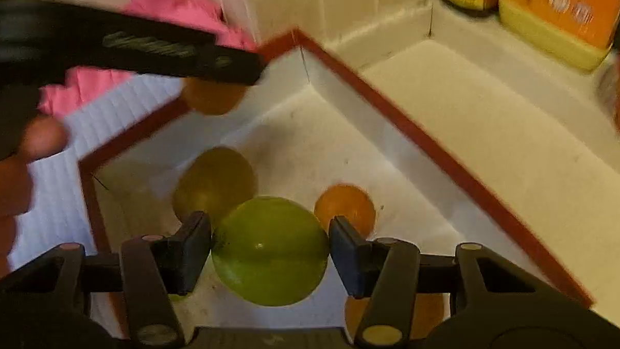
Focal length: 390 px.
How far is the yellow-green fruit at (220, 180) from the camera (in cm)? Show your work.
Actual span ≈ 6.6 cm
Endpoints: (180, 220), (245, 157)
Apparent span = √((245 − 180)² + (220 − 157)²) = 91 px
Depth = focal length × actual span ÷ apparent span = 390 × 6.6 ÷ 91 = 28.3 cm
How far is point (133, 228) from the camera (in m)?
0.305
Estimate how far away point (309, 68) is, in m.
0.342
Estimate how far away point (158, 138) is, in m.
0.318
